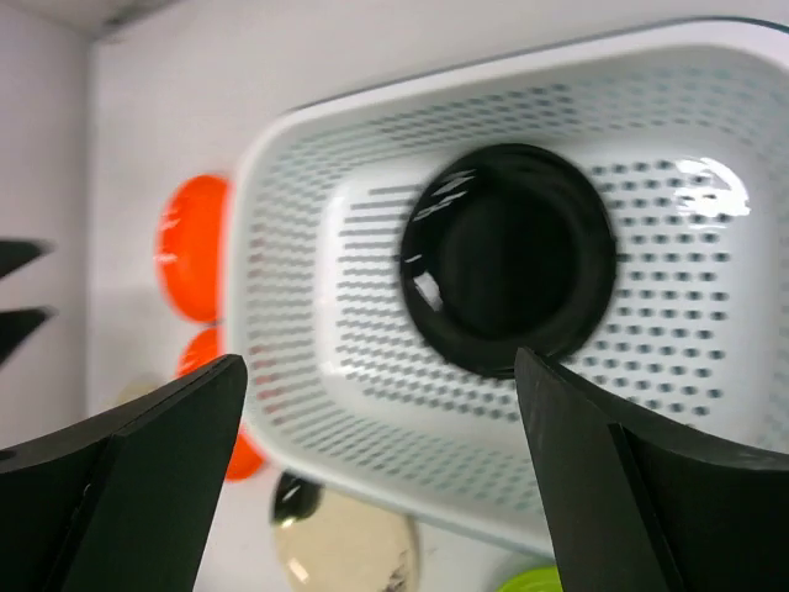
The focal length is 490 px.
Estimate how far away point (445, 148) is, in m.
0.336
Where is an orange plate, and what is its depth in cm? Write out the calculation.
Position in the image: (190, 222)
Edges: (184, 314), (195, 177)
Apparent size = √((195 − 184)² + (314 − 177)²) = 137 px
Physical size ≈ 14.3 cm
Depth = focal length × physical size / apparent size = 490 × 14.3 / 137 = 51.1 cm
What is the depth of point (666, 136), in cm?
27.0
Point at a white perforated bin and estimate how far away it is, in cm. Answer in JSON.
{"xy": [672, 114], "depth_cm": 25.3}
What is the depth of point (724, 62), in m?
0.200
